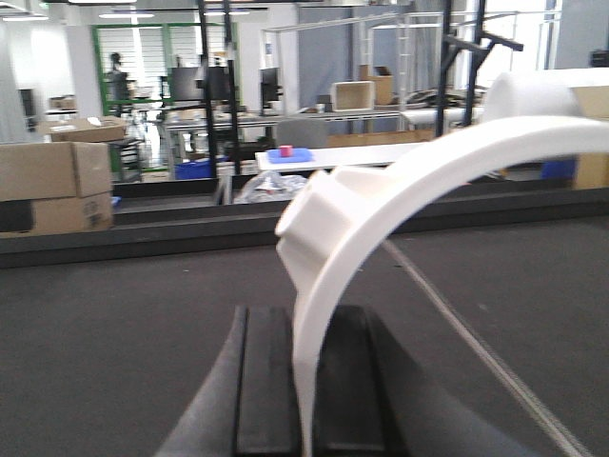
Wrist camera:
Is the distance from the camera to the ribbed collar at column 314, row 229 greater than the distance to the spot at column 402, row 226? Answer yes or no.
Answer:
no
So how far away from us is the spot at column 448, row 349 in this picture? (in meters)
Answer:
0.742 meters
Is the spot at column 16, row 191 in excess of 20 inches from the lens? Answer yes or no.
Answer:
yes
